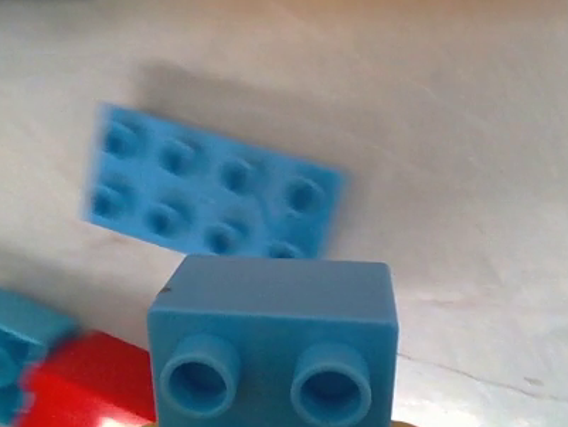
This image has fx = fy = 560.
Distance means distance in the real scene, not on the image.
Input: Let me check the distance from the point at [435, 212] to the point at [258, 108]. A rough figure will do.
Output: about 2 inches
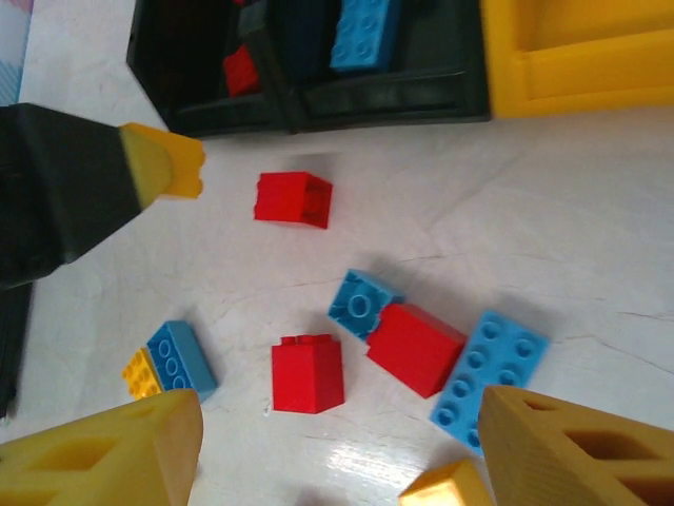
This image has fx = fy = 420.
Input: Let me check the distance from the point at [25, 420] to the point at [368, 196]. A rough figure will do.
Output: about 19 inches
